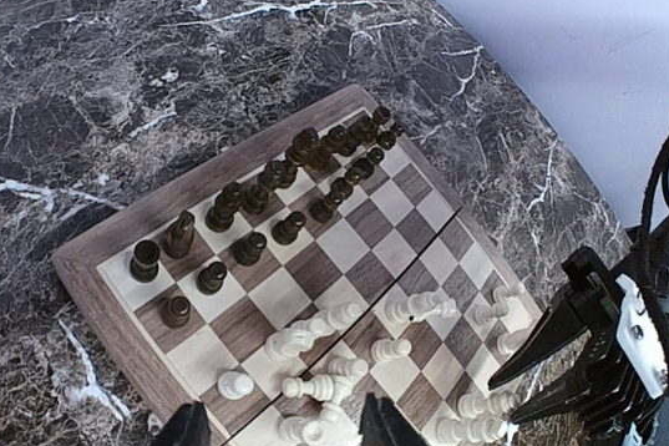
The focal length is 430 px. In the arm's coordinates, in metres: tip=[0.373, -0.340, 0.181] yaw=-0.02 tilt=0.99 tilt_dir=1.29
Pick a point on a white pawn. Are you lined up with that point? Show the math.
White pawn: pixel (234, 385)
Spot straight below the gripper: (185, 416)
Offset right in the picture ≈ 0.018 m
Offset up in the picture ≈ 0.017 m
Picture right, in the arm's axes = (cos(yaw), sin(yaw)) = (cos(-0.02), sin(-0.02)) = (1.000, -0.020)
Picture up, in the arm's axes = (-sin(yaw), cos(yaw)) = (0.020, 1.000)
Move = offset right × picture right + offset up × picture up = 0.018 × (1.000, -0.020) + 0.017 × (0.020, 1.000) = (0.018, 0.017) m
New position = tip + move = (0.373, -0.340) + (0.018, 0.017) = (0.391, -0.323) m
Length of the move = √(0.018² + 0.017²) = 0.025 m
Lined up (within 0.02 m)? 0.025 ≥ 0.02, so no
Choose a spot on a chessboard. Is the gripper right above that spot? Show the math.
Chessboard: pixel (401, 238)
Spot straight below the gripper: (185, 416)
Offset right in the picture ≈ 0.147 m
Offset up in the picture ≈ 0.124 m
Picture right, in the arm's axes = (cos(yaw), sin(yaw)) = (cos(-0.02), sin(-0.02)) = (1.000, -0.020)
Picture up, in the arm's axes = (-sin(yaw), cos(yaw)) = (0.020, 1.000)
Move = offset right × picture right + offset up × picture up = 0.147 × (1.000, -0.020) + 0.124 × (0.020, 1.000) = (0.149, 0.121) m
New position = tip + move = (0.373, -0.340) + (0.149, 0.121) = (0.522, -0.219) m
Length of the move = √(0.149² + 0.121²) = 0.192 m
Lined up (within 0.02 m)? 0.192 ≥ 0.02, so no
